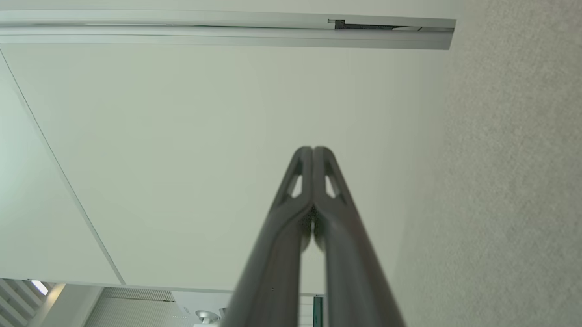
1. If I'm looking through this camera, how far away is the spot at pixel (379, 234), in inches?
41.0
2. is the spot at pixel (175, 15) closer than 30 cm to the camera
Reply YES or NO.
NO
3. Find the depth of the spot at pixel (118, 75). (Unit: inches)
29.9
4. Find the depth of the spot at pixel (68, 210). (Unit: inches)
42.5
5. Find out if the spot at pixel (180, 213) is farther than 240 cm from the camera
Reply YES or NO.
NO
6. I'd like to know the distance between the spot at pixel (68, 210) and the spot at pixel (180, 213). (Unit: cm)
36.4
